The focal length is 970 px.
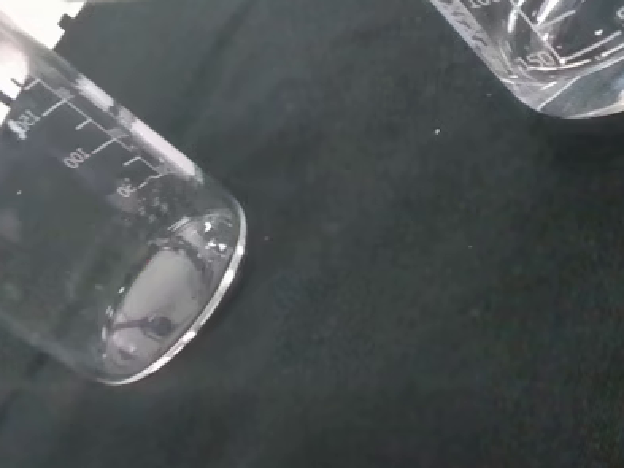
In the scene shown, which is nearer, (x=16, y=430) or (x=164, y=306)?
(x=164, y=306)

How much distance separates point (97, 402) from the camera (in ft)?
0.90

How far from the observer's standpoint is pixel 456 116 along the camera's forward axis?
23.1 centimetres

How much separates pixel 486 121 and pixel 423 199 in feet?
0.08

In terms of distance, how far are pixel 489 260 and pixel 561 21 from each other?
4.8 centimetres

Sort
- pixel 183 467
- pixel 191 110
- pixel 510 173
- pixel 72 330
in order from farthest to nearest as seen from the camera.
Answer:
pixel 191 110 > pixel 72 330 > pixel 183 467 > pixel 510 173

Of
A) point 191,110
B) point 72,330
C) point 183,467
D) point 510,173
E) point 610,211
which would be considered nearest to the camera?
point 610,211

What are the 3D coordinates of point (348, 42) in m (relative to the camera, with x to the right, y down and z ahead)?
(0.011, -0.060, 0.303)

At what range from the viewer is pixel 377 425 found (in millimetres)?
184

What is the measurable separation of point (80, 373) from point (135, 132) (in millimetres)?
68

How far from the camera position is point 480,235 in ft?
0.65

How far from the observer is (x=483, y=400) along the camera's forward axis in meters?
0.17

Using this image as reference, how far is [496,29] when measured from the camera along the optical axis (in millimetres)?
188

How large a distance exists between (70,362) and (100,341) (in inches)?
0.50

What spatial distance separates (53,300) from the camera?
0.25m

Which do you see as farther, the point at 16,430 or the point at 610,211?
the point at 16,430

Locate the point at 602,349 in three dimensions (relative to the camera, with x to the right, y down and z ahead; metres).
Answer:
(0.047, 0.019, 0.156)

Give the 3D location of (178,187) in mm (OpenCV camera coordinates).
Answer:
(-35, -12, 261)

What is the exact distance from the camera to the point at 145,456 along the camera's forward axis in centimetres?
23.8

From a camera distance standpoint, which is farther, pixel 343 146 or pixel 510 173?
pixel 343 146

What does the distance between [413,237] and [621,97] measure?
0.177ft

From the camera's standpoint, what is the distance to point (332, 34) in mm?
316

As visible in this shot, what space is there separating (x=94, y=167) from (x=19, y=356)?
116mm
